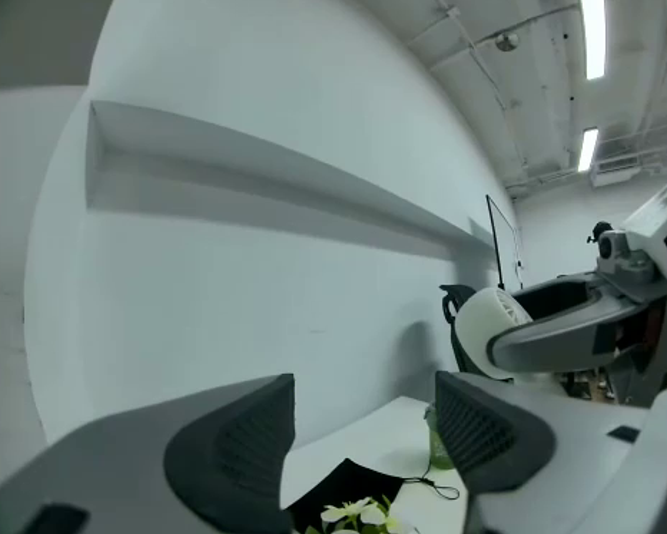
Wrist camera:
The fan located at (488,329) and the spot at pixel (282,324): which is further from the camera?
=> spot at pixel (282,324)
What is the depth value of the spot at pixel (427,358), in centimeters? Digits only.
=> 94.7
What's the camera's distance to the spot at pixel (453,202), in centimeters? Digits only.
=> 107.7
